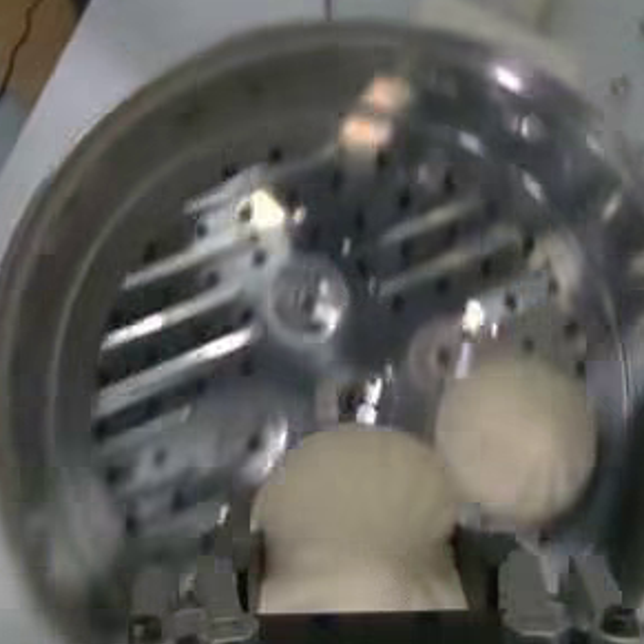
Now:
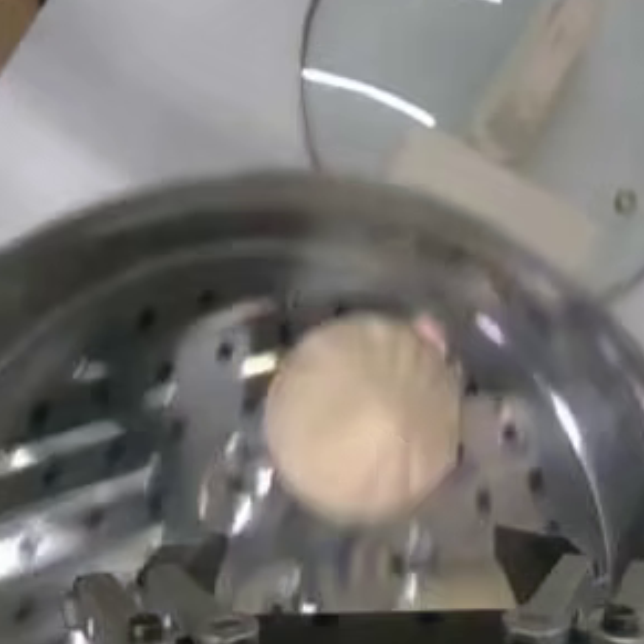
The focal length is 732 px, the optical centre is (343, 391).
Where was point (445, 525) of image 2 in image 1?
[483, 322]
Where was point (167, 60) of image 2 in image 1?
[214, 2]
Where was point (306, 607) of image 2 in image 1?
[376, 393]
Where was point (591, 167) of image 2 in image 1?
[588, 58]
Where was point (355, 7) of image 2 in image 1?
out of view
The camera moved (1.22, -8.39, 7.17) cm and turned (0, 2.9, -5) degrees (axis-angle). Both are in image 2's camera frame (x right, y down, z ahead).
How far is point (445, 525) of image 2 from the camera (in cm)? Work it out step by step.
Match in image 1: (483, 322)
Lens distortion: small
Corrected for the turn = (483, 322) rotated by (0, -2.9, 5) degrees = (450, 333)
Parallax in y = 333 − 525 = -192 px
Pixels from centre = 333 − 391 = -58 px
Depth = (focal length × move down − pixels from centre × move ahead) / parallax = (732 × (-8.39) − (-58) × 7.17) / (-192) = (-6141.48 − (-415.86)) / (-192) = -5725.62 / (-192) = 29.8 cm
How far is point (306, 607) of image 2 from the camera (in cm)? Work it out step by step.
Match in image 1: (376, 393)
Lens distortion: small
Corrected for the turn = (376, 393) rotated by (0, -2.9, 5) degrees = (339, 394)
Parallax in y = 394 − 607 = -213 px
Pixels from centre = 394 − 391 = 3 px
Depth = (focal length × move down − pixels from centre × move ahead) / parallax = (732 × (-8.39) − 3 × 7.17) / (-213) = (-6141.48 − 21.51) / (-213) = -6162.99 / (-213) = 28.9 cm
